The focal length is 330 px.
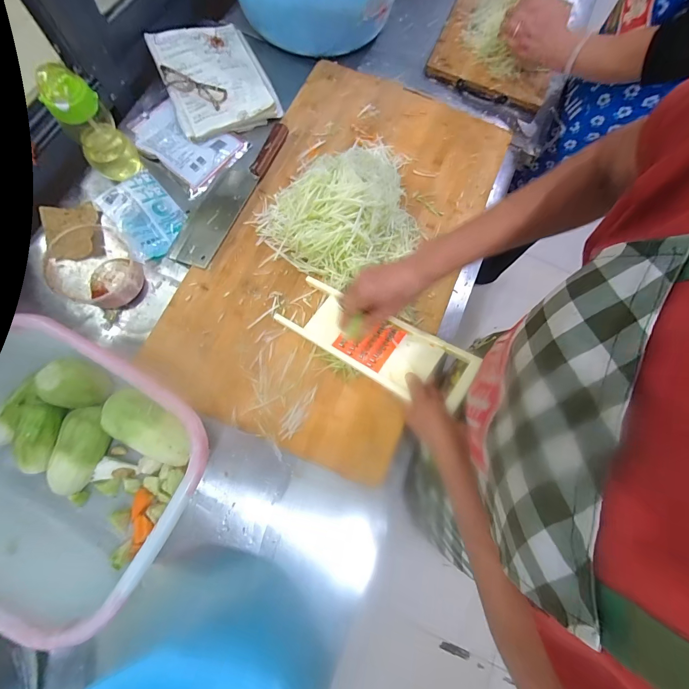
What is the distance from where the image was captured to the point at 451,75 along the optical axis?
759 millimetres

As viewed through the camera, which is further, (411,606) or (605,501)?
(411,606)

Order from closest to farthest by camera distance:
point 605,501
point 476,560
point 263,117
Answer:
point 605,501 < point 476,560 < point 263,117

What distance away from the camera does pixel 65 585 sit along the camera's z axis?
448mm

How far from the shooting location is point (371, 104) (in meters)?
0.702

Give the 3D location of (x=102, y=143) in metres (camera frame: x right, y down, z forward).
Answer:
(-0.444, -0.369, 0.606)

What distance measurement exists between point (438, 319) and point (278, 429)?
0.344m

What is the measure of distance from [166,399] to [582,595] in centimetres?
46.9

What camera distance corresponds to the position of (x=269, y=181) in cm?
65.6

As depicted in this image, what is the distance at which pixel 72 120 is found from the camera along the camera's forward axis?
1.718ft

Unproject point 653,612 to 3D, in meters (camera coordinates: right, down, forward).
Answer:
(0.127, 0.110, 0.136)

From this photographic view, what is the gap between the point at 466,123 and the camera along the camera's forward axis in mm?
717

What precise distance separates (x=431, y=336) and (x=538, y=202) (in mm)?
203

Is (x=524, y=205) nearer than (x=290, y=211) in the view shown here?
Yes

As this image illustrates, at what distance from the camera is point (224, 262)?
610 mm

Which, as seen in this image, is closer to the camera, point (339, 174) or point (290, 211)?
point (339, 174)

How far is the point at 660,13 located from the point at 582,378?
83.3 cm

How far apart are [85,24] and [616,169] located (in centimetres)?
88.6

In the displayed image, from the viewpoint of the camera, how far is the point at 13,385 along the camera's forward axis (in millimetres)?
517

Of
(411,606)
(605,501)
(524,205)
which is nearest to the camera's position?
(605,501)

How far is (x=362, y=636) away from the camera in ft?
4.571

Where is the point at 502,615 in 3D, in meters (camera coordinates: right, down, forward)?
(0.139, 0.237, 0.290)

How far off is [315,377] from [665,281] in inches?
17.78
